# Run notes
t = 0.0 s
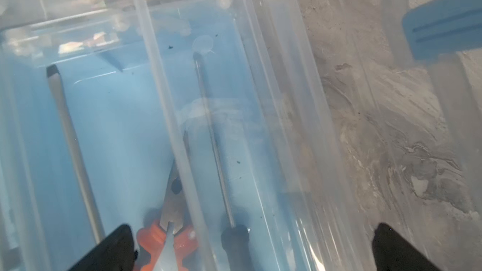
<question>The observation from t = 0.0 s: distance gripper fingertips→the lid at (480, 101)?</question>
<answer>363 mm</answer>
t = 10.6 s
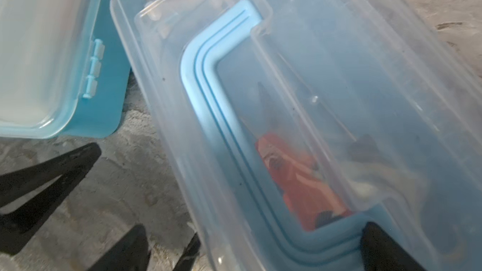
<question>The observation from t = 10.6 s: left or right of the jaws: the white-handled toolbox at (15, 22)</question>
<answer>left</answer>
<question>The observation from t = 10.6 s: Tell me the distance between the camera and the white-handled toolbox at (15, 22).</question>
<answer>173 mm</answer>
